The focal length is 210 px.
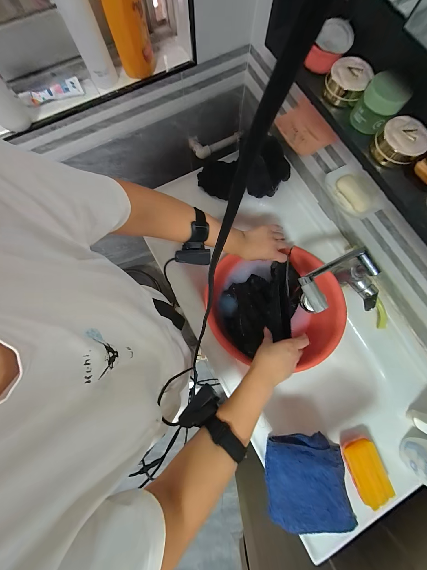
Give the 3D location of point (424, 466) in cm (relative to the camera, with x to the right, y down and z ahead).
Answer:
(45.4, 38.9, 45.1)

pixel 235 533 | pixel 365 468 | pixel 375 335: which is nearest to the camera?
pixel 365 468

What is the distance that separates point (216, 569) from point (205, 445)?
1.554 metres

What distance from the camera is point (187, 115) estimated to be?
2.295 feet

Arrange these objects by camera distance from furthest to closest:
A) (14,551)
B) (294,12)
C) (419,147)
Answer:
1. (294,12)
2. (419,147)
3. (14,551)

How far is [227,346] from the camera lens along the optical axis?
54.2cm

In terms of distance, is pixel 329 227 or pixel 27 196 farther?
pixel 329 227

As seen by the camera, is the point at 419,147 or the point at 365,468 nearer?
the point at 419,147

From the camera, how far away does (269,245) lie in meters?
0.477

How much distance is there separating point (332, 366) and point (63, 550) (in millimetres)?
654

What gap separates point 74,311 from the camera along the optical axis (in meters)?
0.239

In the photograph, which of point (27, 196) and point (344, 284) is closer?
point (27, 196)

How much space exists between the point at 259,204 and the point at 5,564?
0.742 metres

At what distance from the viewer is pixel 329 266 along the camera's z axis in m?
0.408

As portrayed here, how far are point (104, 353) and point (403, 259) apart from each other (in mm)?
637

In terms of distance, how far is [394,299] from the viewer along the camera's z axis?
0.552 metres

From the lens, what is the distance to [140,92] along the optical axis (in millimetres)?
565

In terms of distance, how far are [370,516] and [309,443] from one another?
7.32 inches

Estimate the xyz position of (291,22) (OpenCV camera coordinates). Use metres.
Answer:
(0.165, -0.557, 0.432)

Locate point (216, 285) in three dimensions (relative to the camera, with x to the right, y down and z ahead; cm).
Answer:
(1.0, 0.1, 62.3)

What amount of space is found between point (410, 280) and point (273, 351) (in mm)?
404

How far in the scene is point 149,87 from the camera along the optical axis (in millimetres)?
565

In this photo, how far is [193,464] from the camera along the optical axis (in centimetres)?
29.0
